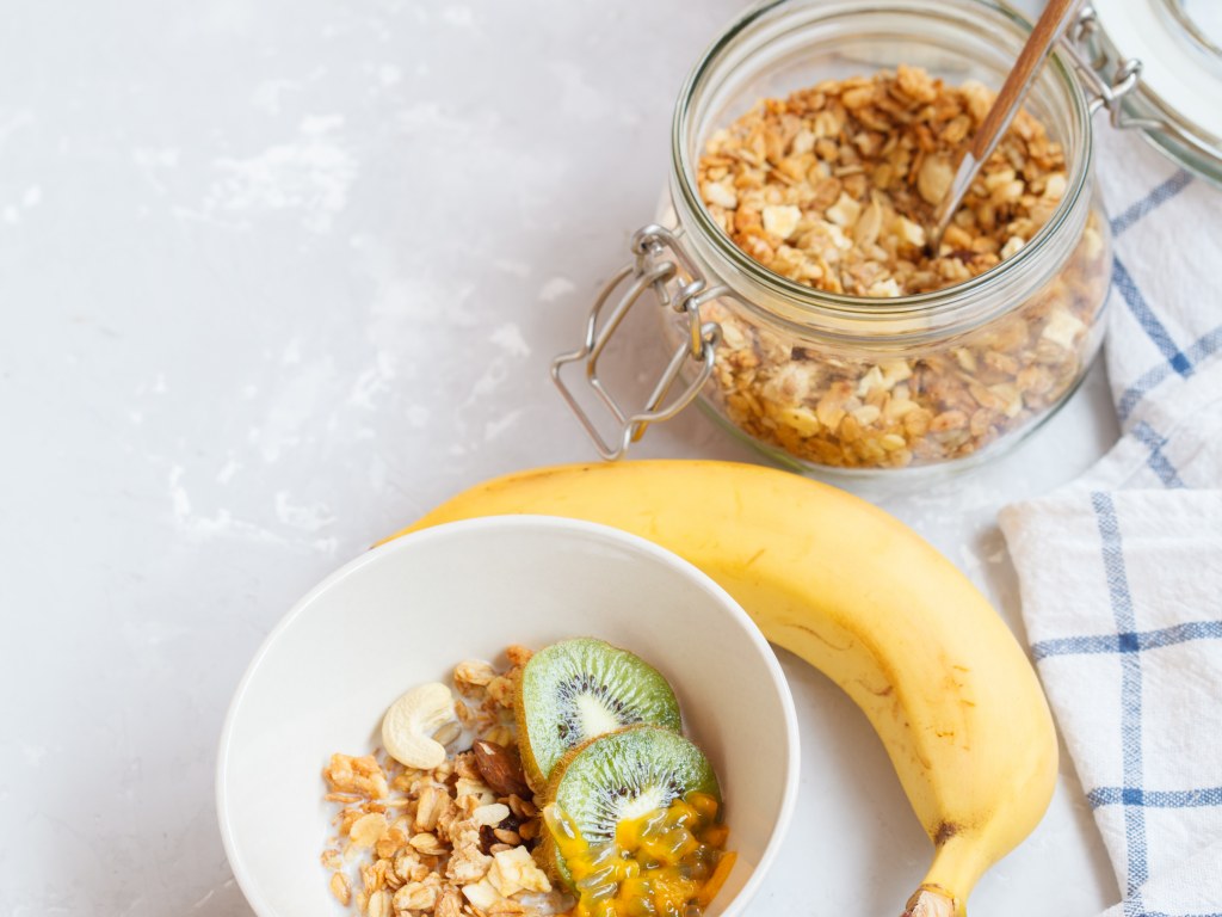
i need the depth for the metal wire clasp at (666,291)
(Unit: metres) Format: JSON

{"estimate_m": 0.522}

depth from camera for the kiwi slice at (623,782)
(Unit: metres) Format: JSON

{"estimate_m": 0.478}

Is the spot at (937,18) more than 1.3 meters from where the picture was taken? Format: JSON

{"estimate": false}

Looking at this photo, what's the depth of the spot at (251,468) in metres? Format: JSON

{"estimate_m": 0.561}

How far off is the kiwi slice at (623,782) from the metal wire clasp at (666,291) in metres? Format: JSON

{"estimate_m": 0.127}

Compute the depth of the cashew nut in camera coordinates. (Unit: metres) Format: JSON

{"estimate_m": 0.504}

